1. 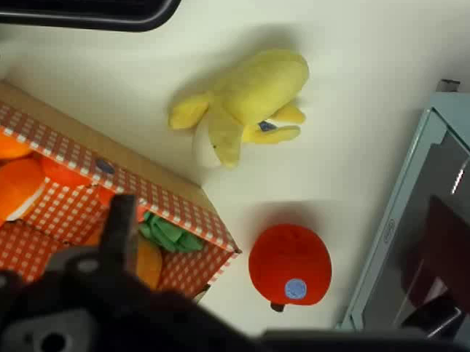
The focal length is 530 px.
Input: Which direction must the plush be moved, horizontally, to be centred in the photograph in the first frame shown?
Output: Right
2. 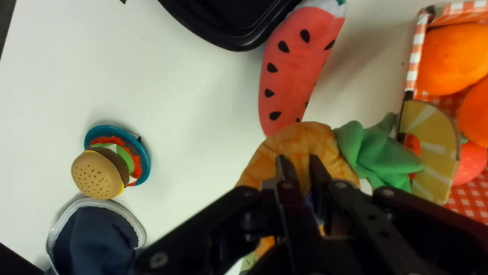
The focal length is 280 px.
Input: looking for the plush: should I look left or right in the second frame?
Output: Right
